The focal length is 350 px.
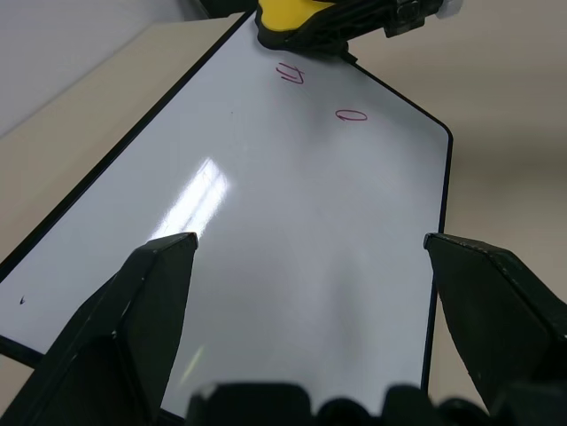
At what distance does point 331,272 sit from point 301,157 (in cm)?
7.1

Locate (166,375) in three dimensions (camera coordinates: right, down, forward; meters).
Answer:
(-0.026, 0.036, 0.078)

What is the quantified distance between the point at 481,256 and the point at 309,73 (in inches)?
8.04

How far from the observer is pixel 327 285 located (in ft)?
0.591

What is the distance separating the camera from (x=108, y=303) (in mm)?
63

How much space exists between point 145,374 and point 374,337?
13.8 centimetres

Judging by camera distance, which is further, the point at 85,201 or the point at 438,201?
the point at 438,201

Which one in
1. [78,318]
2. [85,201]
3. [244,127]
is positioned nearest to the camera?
[78,318]

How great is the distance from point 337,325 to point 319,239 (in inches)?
1.80

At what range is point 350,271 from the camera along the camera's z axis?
0.191 metres

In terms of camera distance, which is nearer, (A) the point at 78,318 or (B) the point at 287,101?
(A) the point at 78,318

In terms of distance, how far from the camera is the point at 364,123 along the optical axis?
255 mm

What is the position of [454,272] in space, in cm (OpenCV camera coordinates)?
(4.4, 1.5, 8.9)

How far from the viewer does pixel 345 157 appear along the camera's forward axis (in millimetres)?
230

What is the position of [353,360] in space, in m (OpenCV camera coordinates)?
(0.034, 0.071, 0.169)

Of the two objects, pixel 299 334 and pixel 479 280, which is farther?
pixel 299 334

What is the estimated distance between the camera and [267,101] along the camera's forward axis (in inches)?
8.46

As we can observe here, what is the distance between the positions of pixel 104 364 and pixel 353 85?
10.16 inches

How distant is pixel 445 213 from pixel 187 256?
220 millimetres

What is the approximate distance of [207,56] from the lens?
0.674 ft

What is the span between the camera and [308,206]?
197 mm

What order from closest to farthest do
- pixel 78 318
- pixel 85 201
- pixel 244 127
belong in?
1. pixel 78 318
2. pixel 85 201
3. pixel 244 127

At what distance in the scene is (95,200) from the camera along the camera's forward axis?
0.442ft
